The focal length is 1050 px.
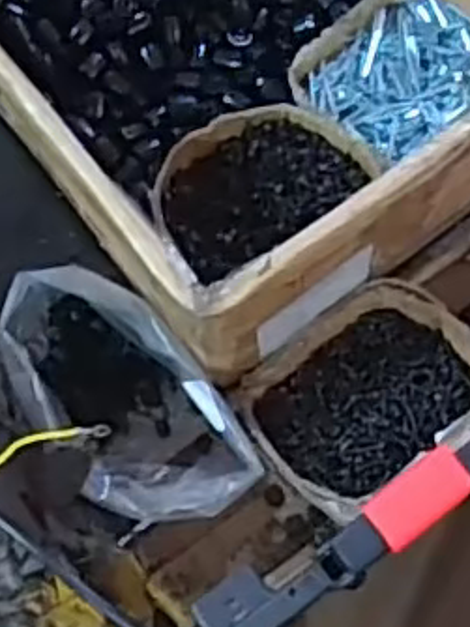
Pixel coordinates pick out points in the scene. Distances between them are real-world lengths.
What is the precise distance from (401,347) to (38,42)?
0.375 metres

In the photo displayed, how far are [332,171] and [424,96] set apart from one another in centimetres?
10.2

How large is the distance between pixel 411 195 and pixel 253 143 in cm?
16.1

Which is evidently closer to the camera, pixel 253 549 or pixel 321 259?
pixel 321 259

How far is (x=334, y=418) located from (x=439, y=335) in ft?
0.331

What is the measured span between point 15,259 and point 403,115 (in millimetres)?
338

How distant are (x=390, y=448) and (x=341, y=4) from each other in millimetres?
347

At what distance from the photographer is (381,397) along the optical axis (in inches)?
30.53

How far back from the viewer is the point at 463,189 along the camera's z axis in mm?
762

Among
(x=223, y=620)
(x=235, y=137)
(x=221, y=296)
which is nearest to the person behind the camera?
(x=223, y=620)

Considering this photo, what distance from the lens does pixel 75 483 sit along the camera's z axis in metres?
0.706

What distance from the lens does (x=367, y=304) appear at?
0.798m

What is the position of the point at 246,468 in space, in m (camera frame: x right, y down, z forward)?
(0.008, 0.108, 0.747)

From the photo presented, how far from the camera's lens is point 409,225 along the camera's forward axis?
74.1 cm

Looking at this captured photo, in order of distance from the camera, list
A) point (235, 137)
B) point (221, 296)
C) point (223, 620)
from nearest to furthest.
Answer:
1. point (223, 620)
2. point (221, 296)
3. point (235, 137)

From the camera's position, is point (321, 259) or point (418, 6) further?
point (418, 6)

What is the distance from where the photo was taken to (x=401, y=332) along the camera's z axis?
80.3cm

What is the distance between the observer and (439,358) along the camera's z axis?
781 mm

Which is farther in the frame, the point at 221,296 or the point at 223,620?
the point at 221,296

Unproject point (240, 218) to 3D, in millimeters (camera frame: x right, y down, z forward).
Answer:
(4, -72, 790)

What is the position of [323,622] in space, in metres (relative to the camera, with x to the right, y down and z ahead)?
(0.113, 0.394, 1.376)

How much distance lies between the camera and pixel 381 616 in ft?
4.577

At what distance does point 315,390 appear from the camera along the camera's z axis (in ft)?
2.583
